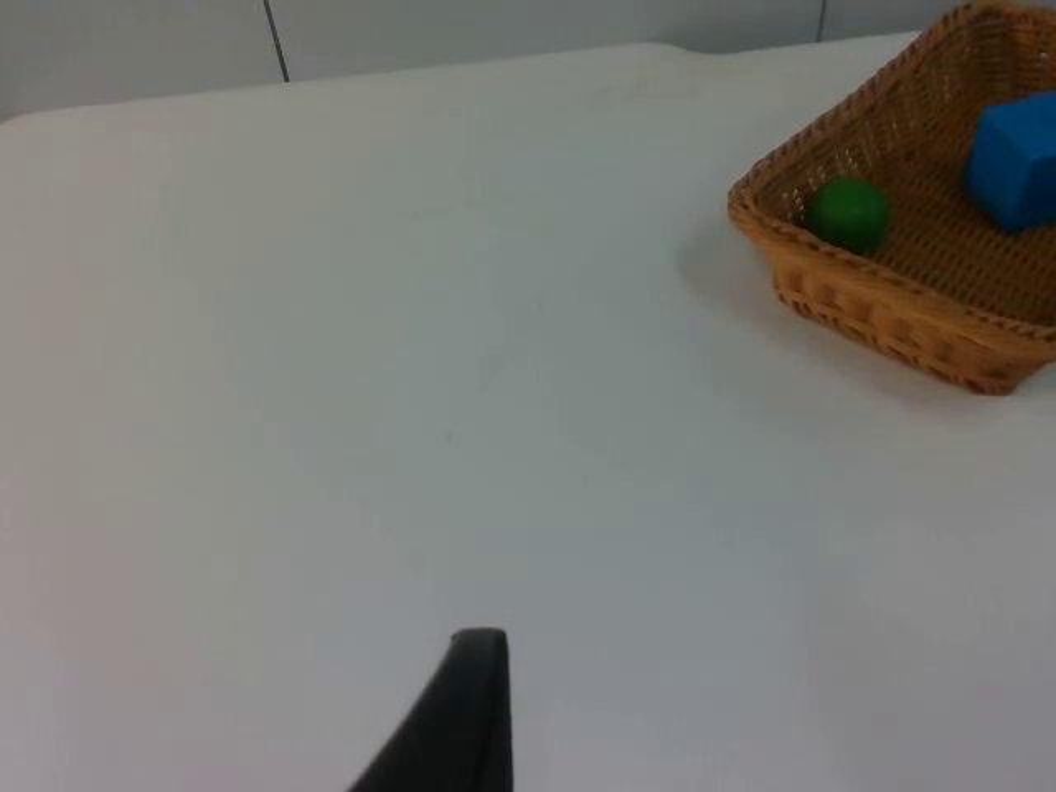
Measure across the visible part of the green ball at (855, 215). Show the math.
Physical span ≈ 4.4 cm
Edges: (811, 193), (885, 230)
Span in the image = √((885 − 811)² + (230 − 193)²) = 83 px
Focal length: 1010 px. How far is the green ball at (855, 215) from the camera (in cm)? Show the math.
Depth = focal length × physical span ÷ span in the image = 1010 × 4.4 ÷ 83 = 53.5 cm
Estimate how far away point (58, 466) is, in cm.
50.6
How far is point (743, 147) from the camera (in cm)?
66.2
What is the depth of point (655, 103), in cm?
70.1
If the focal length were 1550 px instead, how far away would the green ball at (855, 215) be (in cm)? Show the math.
Depth = focal length × physical span ÷ span in the image = 1550 × 4.4 ÷ 83 = 82.2 cm
